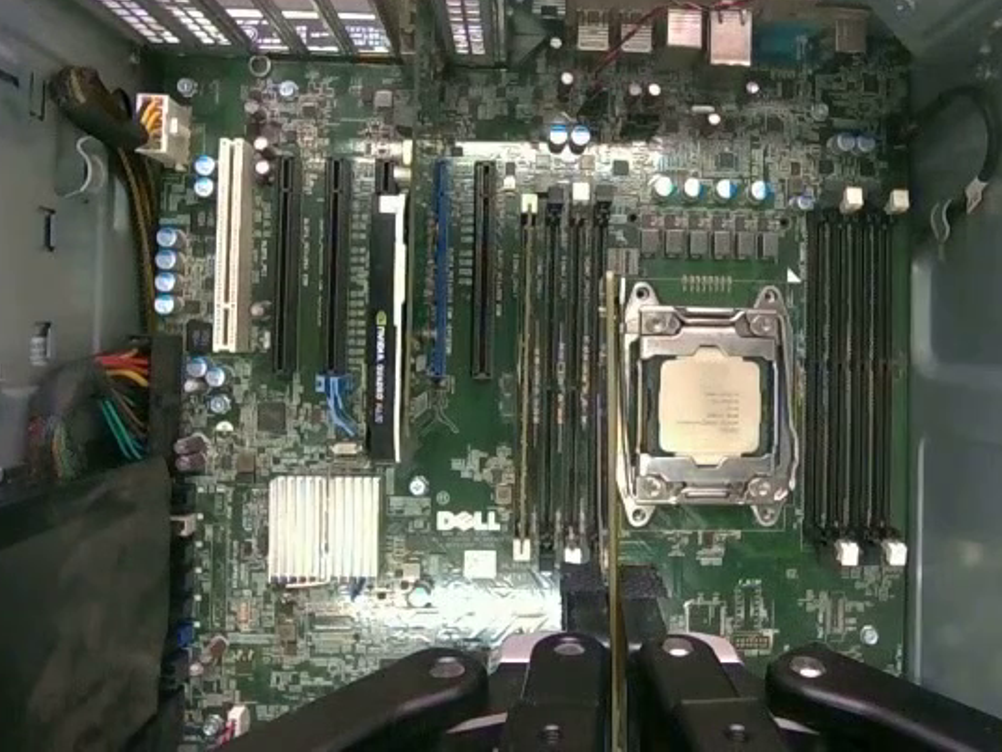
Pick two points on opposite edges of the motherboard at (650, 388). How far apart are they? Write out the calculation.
True size ≈ 30.7 cm
Endpoints: (184, 403), (904, 381)
Size in the image = √((904 − 184)² + (403 − 381)²) = 720 px
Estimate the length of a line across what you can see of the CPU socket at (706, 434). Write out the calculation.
True size ≈ 8.3 cm
Endpoints: (706, 308), (706, 504)
Size in the image = 504 − 308 = 196 px
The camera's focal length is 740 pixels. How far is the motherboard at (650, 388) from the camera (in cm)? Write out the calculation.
Depth = focal length × true size / size in the image = 740 × 30.7 / 720 = 31.6 cm
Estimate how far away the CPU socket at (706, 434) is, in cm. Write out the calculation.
Depth = focal length × true size / size in the image = 740 × 8.3 / 196 = 31.3 cm
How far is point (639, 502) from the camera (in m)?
0.311
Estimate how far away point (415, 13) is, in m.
0.245
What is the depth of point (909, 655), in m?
0.318
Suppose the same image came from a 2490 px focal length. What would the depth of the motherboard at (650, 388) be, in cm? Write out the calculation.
Depth = focal length × true size / size in the image = 2490 × 30.7 / 720 = 106.2 cm
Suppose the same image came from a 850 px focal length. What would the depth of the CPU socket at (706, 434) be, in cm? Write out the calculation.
Depth = focal length × true size / size in the image = 850 × 8.3 / 196 = 36.0 cm
